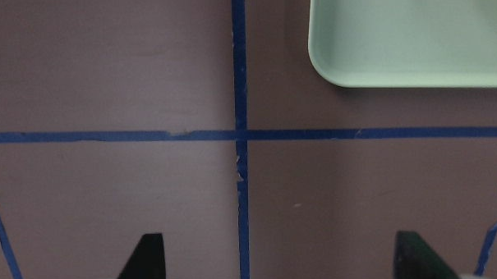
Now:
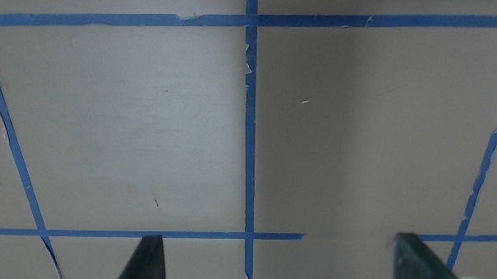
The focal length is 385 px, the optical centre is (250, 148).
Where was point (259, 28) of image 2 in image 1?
[249, 141]
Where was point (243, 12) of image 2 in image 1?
[233, 128]
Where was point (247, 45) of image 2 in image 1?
[238, 156]
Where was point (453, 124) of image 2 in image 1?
[447, 223]
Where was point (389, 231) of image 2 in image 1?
out of view
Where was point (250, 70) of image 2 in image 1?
[241, 179]
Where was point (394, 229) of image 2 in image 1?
out of view
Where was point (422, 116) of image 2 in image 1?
[415, 217]
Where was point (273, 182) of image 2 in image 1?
[267, 278]
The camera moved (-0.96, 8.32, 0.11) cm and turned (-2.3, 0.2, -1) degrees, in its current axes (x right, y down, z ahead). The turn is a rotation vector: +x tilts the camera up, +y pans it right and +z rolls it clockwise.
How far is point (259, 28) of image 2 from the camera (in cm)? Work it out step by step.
Same point in image 1: (249, 141)
Lens distortion: small
Without the rotation = (249, 141) rotated by (2.3, -0.2, 1) degrees = (248, 125)
Disparity in y = 125 − 28 = 97 px
Pixels from centre = 125 − 148 = -23 px
Depth = (focal length × move down − pixels from centre × move ahead) / disparity = (385 × 8.32 − (-23) × 0.11) / 97 = (3203.2 − (-2.53)) / 97 = 3205.73 / 97 = 33.0 cm
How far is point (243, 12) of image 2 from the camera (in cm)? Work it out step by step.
Same point in image 1: (233, 128)
Lens distortion: small
Without the rotation = (233, 128) rotated by (2.3, -0.2, 1) degrees = (232, 112)
Disparity in y = 112 − 12 = 100 px
Pixels from centre = 112 − 148 = -36 px
Depth = (focal length × move down − pixels from centre × move ahead) / disparity = (385 × 8.32 − (-36) × 0.11) / 100 = (3203.2 − (-3.96)) / 100 = 3207.16 / 100 = 32.1 cm
